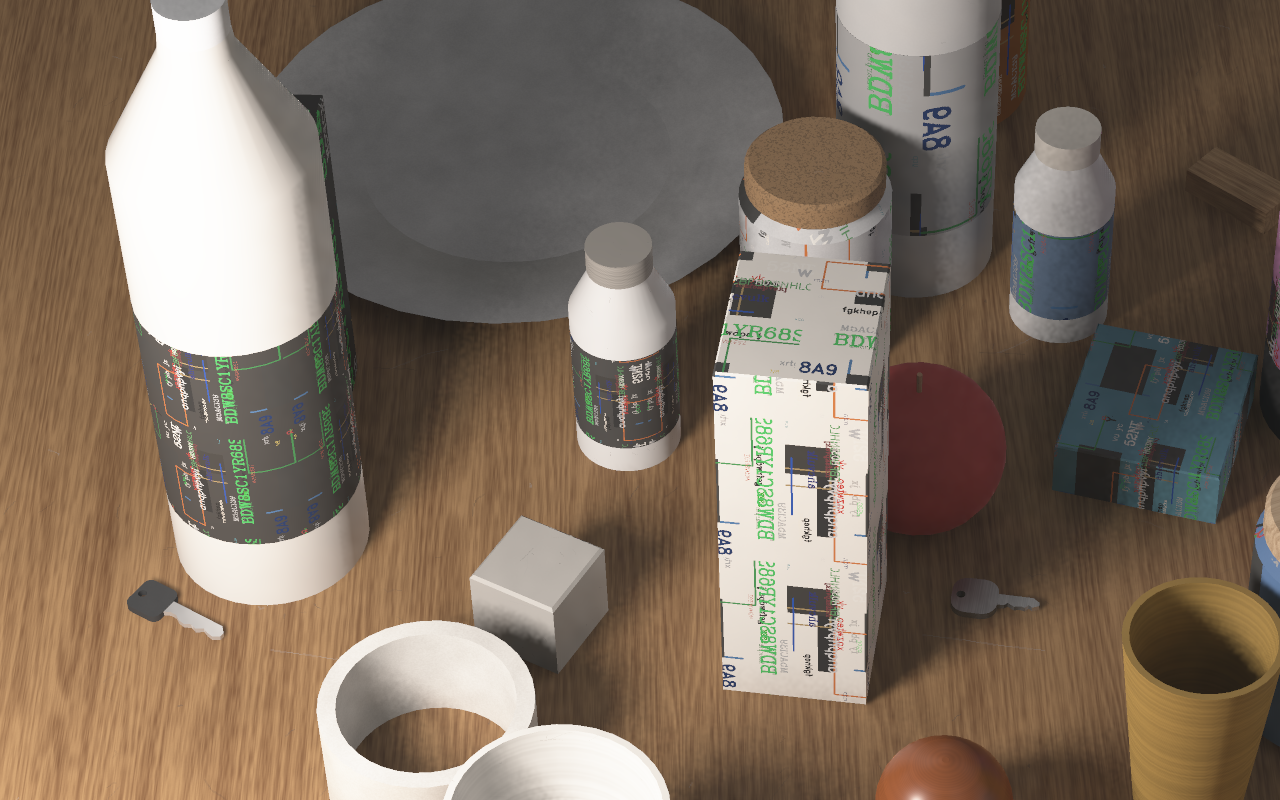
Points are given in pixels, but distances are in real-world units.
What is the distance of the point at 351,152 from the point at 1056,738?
0.505 meters

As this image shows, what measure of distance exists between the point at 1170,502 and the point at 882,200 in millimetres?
189

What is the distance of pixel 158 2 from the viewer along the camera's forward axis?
1.463m

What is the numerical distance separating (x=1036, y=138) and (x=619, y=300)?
0.211m

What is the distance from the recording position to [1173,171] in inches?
72.26

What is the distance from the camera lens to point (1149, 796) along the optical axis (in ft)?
5.023

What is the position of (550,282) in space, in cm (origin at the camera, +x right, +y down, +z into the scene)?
(-4.3, -5.7, 177.9)

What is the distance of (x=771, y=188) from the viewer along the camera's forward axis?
65.84 inches

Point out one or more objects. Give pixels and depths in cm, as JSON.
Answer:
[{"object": "box", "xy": [1155, 423], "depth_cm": 167.0}, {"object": "cup", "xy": [1201, 658], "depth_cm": 153.3}]

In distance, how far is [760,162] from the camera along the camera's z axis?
5.529 feet

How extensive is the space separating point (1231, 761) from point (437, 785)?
0.324 metres

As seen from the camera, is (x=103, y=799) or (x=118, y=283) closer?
(x=103, y=799)

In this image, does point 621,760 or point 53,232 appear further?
point 53,232

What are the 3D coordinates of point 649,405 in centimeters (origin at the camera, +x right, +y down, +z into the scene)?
(0.4, 0.2, 167.6)

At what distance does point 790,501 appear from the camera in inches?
59.65

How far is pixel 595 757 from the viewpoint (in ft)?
4.909

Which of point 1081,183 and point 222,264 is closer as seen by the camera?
point 222,264

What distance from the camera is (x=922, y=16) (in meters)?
1.656
